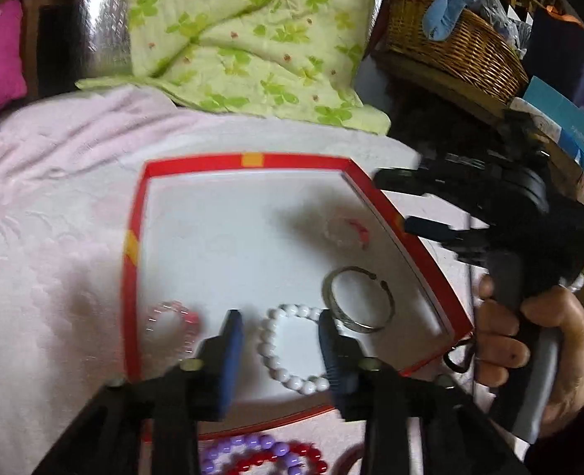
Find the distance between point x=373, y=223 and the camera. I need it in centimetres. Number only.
28.8

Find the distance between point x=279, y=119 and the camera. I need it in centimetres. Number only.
50.6

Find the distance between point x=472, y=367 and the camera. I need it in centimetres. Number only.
18.0

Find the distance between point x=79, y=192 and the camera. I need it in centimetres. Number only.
23.4

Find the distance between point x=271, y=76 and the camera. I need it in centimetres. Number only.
58.1

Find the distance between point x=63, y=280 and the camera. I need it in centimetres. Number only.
15.1

